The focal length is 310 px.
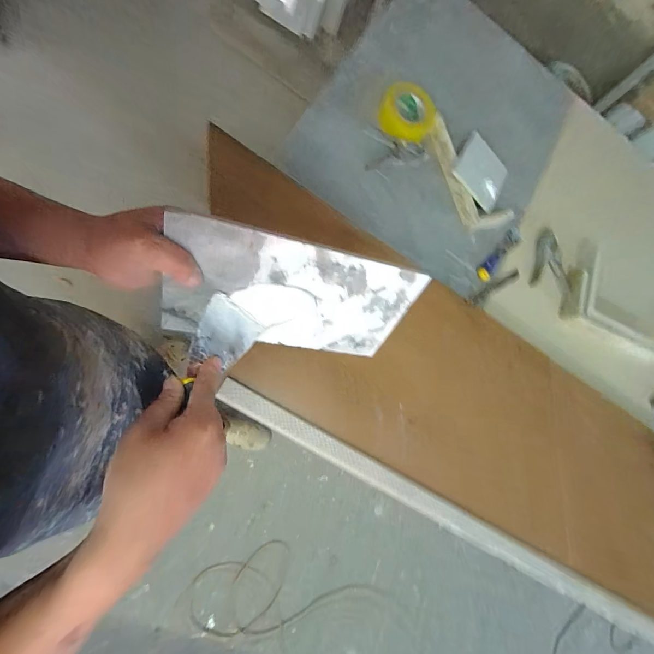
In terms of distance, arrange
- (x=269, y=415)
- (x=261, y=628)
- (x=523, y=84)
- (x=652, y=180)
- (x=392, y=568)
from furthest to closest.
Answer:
(x=392, y=568), (x=261, y=628), (x=652, y=180), (x=523, y=84), (x=269, y=415)

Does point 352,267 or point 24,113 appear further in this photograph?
point 24,113

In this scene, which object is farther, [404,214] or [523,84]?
[523,84]

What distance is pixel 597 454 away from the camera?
2.402 feet

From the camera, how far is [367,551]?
1398 mm

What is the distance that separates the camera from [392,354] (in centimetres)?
64.7

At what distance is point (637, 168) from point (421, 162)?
0.899 m

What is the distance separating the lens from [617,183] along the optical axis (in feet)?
3.534

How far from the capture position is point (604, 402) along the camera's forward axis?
75.8 centimetres

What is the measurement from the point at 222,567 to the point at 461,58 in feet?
6.201

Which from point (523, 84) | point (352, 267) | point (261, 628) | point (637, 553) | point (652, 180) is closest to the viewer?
point (352, 267)

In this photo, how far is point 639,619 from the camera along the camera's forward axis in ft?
2.280

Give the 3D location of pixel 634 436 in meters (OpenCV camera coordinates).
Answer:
(0.759, 0.270, 0.767)

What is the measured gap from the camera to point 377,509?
1424 millimetres

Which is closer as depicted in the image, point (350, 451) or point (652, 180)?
point (350, 451)

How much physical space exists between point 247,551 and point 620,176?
1.987 metres

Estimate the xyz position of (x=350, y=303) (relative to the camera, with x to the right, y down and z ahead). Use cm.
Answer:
(2.8, -2.8, 37.0)

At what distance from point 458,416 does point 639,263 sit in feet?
3.081

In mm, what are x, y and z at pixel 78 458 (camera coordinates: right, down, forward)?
(-296, 157, 371)

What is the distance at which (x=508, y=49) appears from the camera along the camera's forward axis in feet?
2.676

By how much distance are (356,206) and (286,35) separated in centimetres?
150.7

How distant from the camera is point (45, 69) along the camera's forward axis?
1.441 meters

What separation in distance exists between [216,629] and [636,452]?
1.524 m
